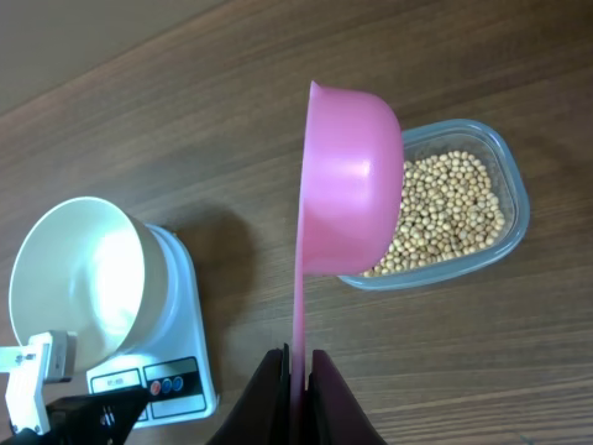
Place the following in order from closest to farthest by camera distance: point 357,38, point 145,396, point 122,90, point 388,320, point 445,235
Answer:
point 445,235, point 388,320, point 145,396, point 357,38, point 122,90

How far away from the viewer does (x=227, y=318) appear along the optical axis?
43.0 cm

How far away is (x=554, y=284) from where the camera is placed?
1.096 feet

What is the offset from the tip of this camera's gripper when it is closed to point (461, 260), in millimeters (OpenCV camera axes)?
(124, -6, 206)

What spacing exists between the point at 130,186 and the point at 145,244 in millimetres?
175

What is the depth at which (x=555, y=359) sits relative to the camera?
324 millimetres

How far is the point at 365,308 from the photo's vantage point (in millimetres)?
383

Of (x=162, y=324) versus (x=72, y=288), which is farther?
(x=72, y=288)

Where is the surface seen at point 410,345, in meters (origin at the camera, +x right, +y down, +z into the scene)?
(0.104, 0.112, 0.363)

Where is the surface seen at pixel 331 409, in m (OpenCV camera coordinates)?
(0.006, 0.030, 0.064)

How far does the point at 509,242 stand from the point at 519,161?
0.360 feet

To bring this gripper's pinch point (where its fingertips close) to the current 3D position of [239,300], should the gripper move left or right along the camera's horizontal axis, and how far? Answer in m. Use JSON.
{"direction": "left", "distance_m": 0.062}

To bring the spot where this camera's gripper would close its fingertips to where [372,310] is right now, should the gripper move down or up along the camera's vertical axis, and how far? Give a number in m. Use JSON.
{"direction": "down", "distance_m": 0.049}

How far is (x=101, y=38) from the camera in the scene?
21.00 inches

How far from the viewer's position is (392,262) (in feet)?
1.064

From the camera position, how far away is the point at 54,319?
42.3 cm

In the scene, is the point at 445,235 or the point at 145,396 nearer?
the point at 445,235

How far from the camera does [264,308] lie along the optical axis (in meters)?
0.418

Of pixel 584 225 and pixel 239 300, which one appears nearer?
pixel 584 225

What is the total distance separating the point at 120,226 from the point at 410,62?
344mm

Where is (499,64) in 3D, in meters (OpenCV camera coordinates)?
(0.197, -0.153, 0.385)

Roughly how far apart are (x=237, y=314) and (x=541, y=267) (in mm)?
292

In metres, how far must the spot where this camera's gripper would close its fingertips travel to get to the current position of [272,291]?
0.327

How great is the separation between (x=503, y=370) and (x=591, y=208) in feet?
0.512

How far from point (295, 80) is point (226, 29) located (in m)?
0.132

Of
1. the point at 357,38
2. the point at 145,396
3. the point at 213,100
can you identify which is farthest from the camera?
the point at 213,100

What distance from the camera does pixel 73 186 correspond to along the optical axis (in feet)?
1.793
